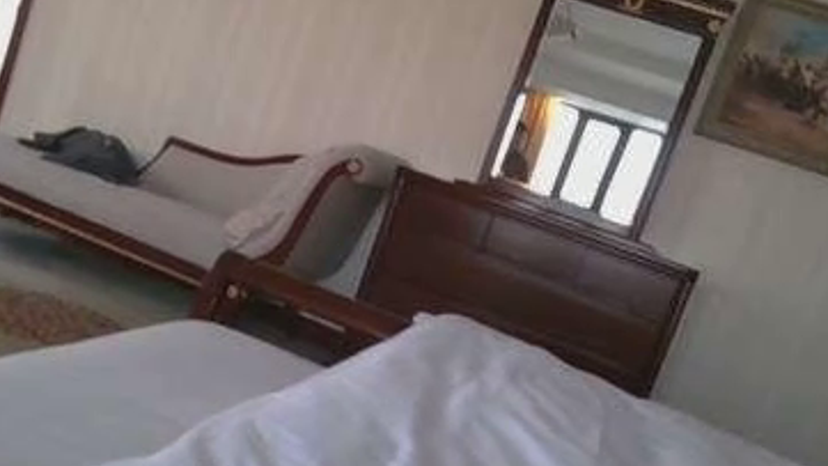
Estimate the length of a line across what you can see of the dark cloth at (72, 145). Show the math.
True size ≈ 48.0 cm
Edges: (35, 133), (135, 166)
Size in pixels = √((135 − 35)² + (166 − 133)²) = 105 px
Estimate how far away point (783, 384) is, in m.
3.484
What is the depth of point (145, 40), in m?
4.035
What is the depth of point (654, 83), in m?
3.509
